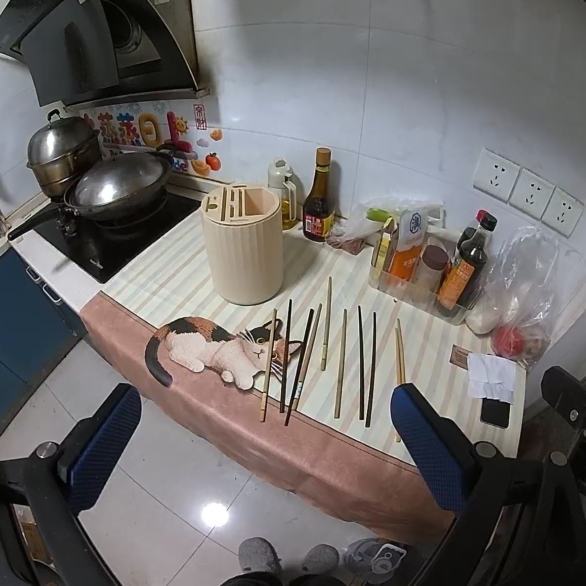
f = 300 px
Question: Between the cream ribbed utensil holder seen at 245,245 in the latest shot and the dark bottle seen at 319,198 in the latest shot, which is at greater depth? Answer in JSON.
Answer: {"value": "dark bottle"}

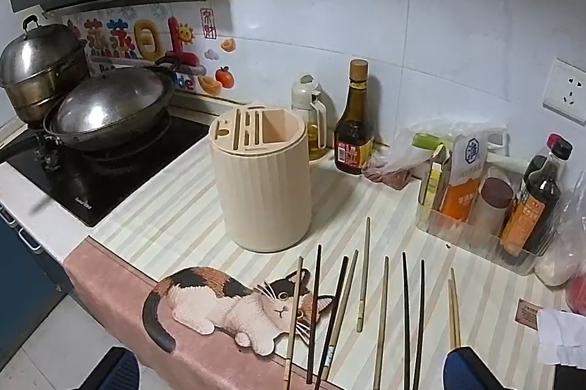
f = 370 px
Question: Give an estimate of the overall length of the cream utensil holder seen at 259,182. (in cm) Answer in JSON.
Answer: {"value_cm": 24.9}

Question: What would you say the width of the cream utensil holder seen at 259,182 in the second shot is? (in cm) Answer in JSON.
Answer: {"value_cm": 14.2}

